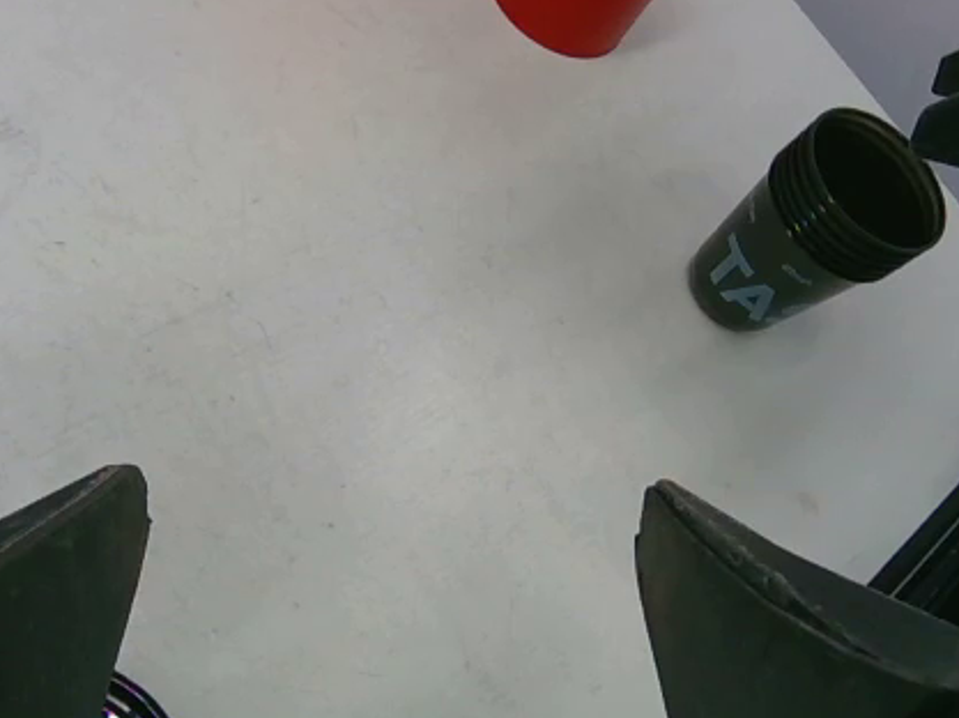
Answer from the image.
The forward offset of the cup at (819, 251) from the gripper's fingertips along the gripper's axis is 28 centimeters.
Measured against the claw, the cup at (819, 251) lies right.
